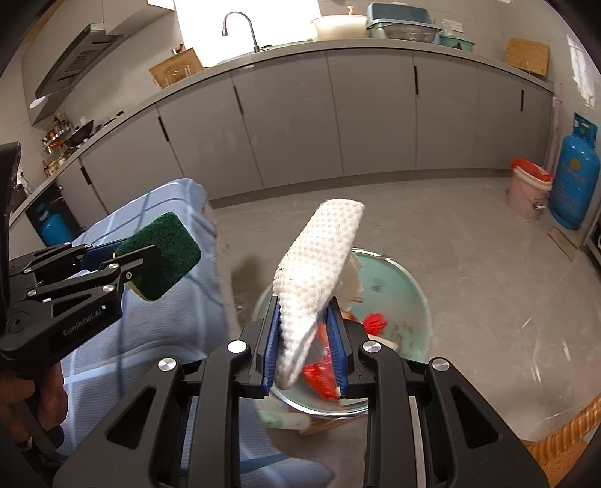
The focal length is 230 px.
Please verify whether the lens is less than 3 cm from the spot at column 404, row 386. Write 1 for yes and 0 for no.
0
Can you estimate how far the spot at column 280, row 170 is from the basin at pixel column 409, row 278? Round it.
roughly 100 cm
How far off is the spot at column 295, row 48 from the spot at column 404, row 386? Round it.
roughly 109 cm
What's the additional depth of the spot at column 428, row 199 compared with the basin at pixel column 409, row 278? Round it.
roughly 76 cm
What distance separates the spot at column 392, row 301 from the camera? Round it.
roughly 33 cm
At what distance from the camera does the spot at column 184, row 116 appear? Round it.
roughly 90 cm
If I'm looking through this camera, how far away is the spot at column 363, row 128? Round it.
roughly 97 cm
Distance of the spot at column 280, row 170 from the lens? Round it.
roughly 114 cm
